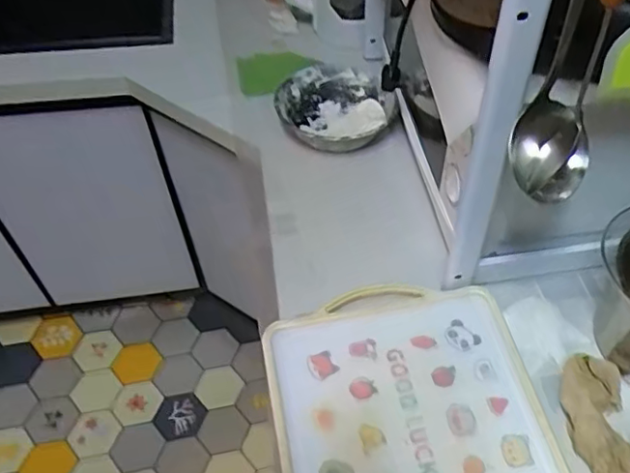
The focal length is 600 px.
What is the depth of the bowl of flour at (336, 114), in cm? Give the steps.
Edges: (274, 109), (398, 109)
Physical size ≈ 18.5 cm
Size in pixels = 398 - 274 = 124 px
Distance from the camera = focal length * physical size / size in pixels = 600 * 18.5 / 124 = 89.5 cm
